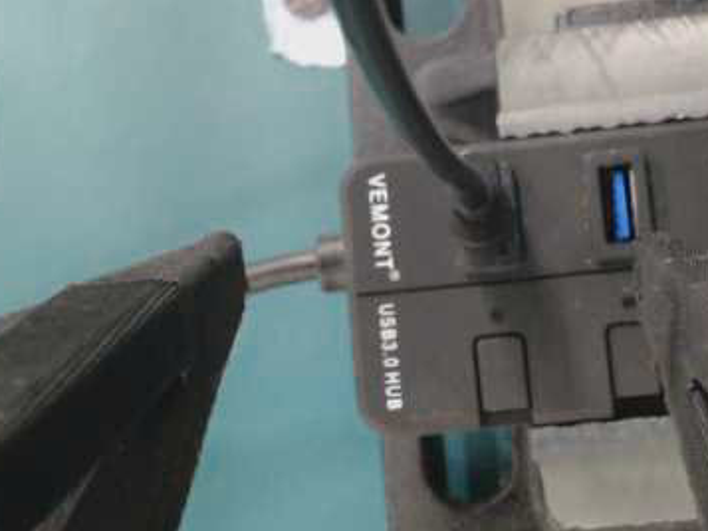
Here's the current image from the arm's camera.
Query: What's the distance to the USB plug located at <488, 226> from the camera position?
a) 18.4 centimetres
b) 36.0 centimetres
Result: a)
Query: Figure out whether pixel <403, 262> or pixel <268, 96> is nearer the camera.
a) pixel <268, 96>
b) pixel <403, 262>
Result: b)
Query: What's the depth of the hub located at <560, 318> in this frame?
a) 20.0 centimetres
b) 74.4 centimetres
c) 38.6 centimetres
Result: a)
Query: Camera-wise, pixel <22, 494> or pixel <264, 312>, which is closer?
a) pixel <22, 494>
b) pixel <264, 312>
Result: a)
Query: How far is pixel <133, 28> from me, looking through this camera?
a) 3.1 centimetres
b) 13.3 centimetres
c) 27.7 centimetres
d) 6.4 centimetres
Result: c)
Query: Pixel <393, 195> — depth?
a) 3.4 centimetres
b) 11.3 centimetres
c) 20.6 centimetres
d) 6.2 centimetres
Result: c)
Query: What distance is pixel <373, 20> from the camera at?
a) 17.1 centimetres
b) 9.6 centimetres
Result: b)
